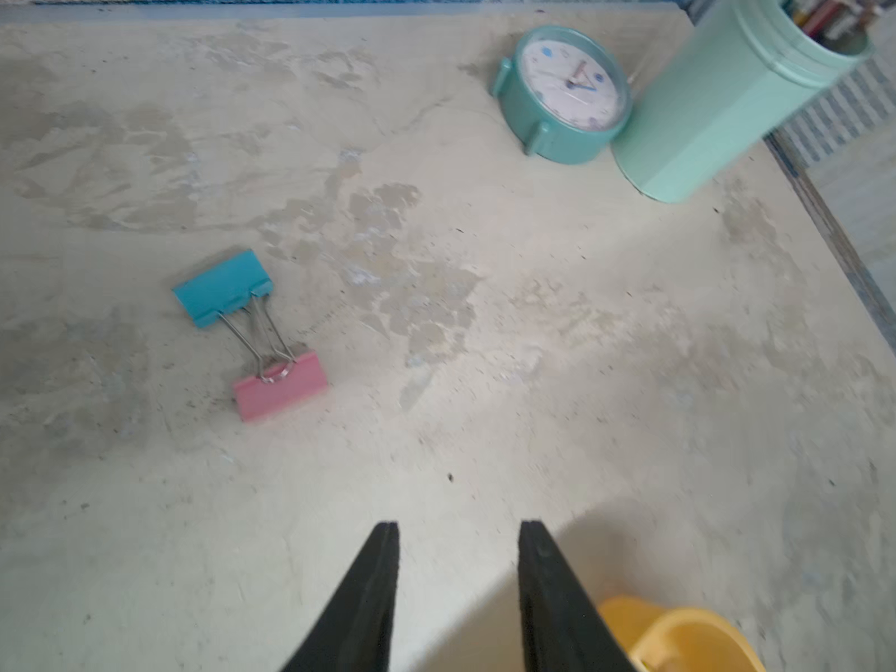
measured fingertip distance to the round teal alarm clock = 37.0 cm.
